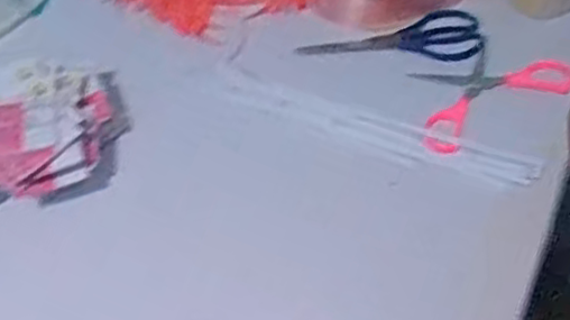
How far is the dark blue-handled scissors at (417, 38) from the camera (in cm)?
69.0
